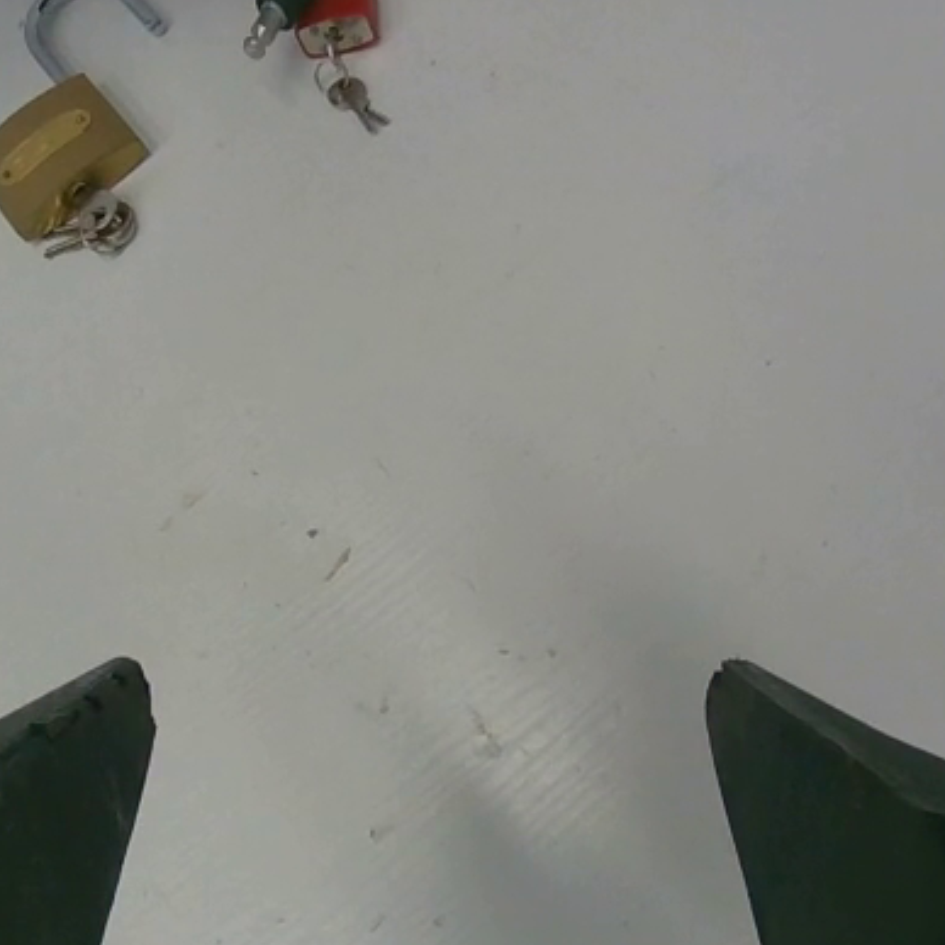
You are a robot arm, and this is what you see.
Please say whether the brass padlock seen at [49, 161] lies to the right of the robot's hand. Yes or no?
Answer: no
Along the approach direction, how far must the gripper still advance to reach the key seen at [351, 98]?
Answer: 32.8 cm
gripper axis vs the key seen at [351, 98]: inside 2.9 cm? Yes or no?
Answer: no
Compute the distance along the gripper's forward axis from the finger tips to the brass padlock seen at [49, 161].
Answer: 30.7 cm
